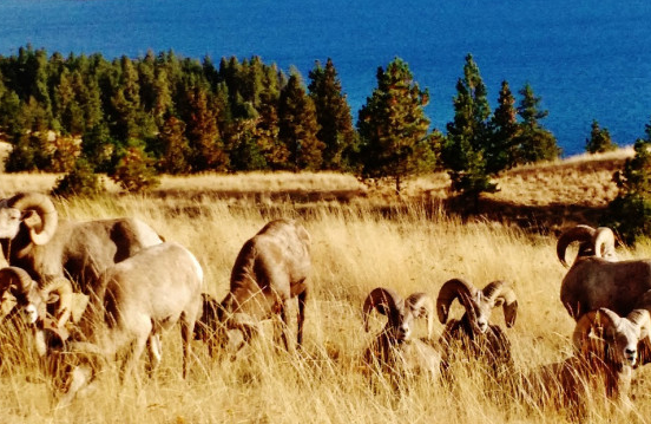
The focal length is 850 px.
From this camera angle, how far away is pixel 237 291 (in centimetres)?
783

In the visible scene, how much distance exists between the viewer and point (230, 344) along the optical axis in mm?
7202

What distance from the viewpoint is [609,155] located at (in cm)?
4261

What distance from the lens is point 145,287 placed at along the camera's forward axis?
6.82 metres

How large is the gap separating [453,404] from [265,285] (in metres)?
2.46

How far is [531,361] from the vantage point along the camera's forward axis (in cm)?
775

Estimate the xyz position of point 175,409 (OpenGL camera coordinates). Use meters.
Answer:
(-1.06, -1.39, -6.00)

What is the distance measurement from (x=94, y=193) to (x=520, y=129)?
48276 mm

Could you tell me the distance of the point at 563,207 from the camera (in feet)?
116

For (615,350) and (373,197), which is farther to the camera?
(373,197)

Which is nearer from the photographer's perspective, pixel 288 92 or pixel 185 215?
pixel 185 215

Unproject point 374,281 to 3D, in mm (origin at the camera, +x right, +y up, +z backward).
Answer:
(640, -909, -11087)

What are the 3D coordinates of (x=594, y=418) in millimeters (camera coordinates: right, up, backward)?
(1904, -1457, -5916)

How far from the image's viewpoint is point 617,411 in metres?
5.95

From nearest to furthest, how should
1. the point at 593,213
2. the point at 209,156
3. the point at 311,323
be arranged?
1. the point at 311,323
2. the point at 593,213
3. the point at 209,156

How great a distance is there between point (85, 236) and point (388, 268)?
14.4 feet

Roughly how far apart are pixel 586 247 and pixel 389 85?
30991 mm

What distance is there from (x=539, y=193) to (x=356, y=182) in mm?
10489

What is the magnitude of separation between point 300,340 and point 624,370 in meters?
3.31

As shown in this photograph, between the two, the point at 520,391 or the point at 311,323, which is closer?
the point at 520,391

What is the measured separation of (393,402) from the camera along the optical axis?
6312 mm

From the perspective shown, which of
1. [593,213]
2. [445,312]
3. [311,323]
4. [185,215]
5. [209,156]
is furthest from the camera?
[209,156]

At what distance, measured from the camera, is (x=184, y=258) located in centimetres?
740
